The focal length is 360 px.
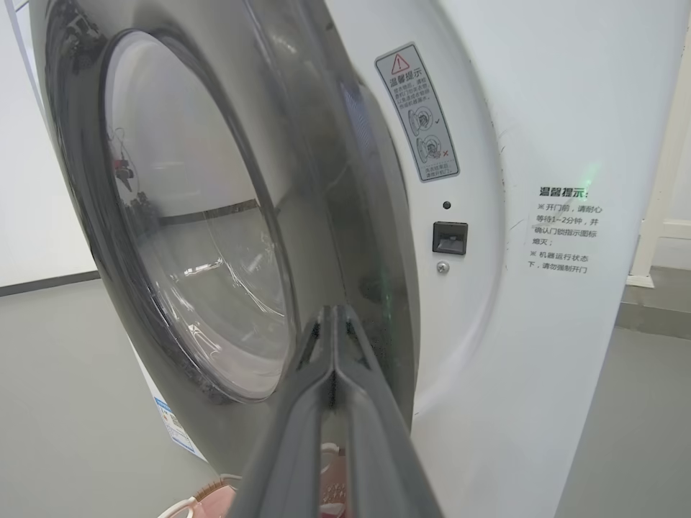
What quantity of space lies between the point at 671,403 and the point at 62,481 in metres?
1.189

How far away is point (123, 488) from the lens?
23.27 inches

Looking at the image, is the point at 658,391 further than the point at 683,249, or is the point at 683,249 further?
the point at 683,249

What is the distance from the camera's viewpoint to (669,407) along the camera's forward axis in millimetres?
656

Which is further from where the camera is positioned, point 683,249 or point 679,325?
point 683,249

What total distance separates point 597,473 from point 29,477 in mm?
1056

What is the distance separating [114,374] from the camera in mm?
941

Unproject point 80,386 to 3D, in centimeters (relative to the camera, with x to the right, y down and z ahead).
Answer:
(-73.8, 35.4, 89.9)

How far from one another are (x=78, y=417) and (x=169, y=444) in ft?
1.001

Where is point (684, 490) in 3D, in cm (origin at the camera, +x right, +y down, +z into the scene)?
(51.0, 34.6, 50.9)

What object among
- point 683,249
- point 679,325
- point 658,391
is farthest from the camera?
point 683,249

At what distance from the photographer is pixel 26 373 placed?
0.988 metres

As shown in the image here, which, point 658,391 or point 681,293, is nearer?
point 658,391

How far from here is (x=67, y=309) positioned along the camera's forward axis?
1.419 meters

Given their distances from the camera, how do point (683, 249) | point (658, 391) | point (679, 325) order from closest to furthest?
point (658, 391), point (679, 325), point (683, 249)

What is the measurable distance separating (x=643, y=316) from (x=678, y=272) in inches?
8.08

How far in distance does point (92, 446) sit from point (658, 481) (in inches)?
41.39

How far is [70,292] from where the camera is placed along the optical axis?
60.32 inches

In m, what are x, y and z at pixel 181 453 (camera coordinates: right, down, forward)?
(-0.329, 0.391, 0.656)

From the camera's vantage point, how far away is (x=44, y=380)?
94.3 centimetres

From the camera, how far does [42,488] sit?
603mm

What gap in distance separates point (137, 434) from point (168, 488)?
195mm

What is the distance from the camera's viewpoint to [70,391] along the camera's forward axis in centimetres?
88.5
